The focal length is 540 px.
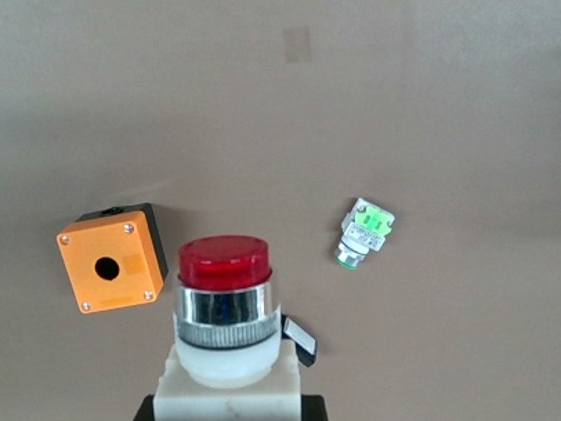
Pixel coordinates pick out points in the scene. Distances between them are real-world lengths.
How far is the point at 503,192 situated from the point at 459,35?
15.3 centimetres

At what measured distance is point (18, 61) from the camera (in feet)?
1.55

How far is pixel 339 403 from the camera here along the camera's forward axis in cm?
57.7

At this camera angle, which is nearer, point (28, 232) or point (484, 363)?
point (28, 232)

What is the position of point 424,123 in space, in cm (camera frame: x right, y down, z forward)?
(13.2, -8.0, 49.6)

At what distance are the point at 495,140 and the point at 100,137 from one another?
366 millimetres

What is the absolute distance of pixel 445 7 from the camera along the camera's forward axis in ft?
1.54

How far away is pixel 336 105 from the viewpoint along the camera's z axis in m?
0.49

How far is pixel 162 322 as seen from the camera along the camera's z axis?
0.55 metres

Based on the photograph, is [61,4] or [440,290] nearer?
[61,4]

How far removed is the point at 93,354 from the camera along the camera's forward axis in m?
0.55

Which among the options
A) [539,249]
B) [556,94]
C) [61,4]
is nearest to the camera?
[61,4]

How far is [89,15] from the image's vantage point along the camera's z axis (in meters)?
0.46

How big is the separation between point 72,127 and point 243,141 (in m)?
0.16

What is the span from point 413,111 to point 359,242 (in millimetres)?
130

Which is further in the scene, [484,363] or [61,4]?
[484,363]

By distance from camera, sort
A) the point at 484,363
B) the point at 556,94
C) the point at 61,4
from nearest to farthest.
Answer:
the point at 61,4
the point at 556,94
the point at 484,363

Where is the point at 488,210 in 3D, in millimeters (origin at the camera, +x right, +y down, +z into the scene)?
(200, 0, 520)

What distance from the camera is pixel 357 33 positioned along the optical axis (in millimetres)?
473

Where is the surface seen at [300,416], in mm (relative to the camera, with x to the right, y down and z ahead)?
(5, 55, 143)

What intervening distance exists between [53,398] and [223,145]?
0.34 metres

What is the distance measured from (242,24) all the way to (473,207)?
0.28 meters

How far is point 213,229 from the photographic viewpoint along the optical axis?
520mm
